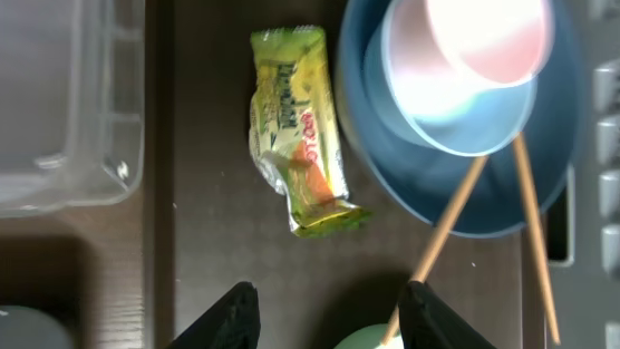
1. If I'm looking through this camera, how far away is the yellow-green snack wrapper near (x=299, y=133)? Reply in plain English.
Around 0.216 m.
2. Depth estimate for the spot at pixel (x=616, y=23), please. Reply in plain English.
About 0.251 m from the camera.
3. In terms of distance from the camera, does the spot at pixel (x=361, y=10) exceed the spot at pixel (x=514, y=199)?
no
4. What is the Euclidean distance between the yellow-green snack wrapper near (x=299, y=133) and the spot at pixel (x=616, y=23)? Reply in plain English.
Around 0.247 m.
